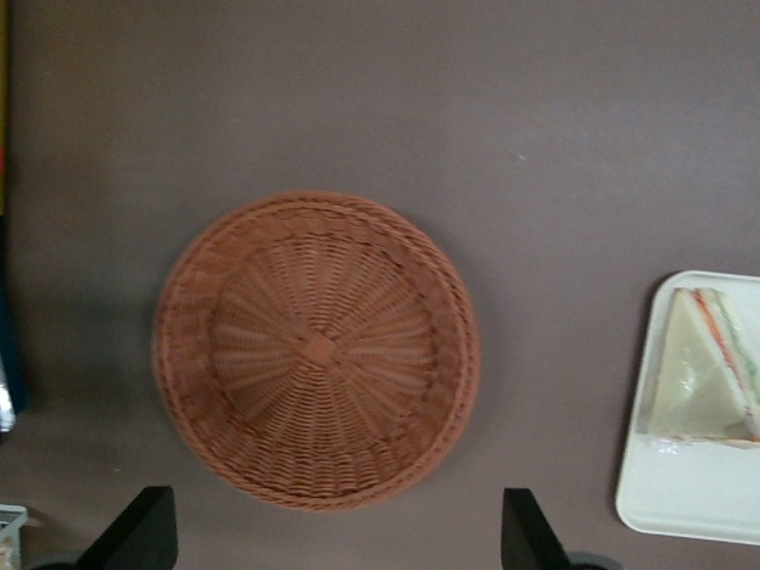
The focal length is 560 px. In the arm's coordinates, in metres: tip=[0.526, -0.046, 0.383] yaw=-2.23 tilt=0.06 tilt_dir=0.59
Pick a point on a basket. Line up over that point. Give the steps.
Basket: pixel (318, 349)
Going straight down, the gripper lands at: (393, 316)
Gap right in the image ~ -0.073 m
Gap up in the image ~ -0.033 m
Image right, in the arm's axes = (cos(yaw), sin(yaw)) = (cos(-2.23), sin(-2.23)) = (-0.612, -0.790)
Image up, in the arm's axes = (-sin(yaw), cos(yaw)) = (0.790, -0.612)
Move = gap right * image right + gap up * image up = -0.073 * (-0.612, -0.790) + (-0.033) * (0.790, -0.612) = (0.019, 0.078) m
Target = tip + move = (0.526, -0.046) + (0.019, 0.078) = (0.545, 0.032) m
Distance to move = sqrt(0.019**2 + 0.078**2) = 0.080 m
Already lined up (within 0.02 m)? 0.080 >= 0.02, so no
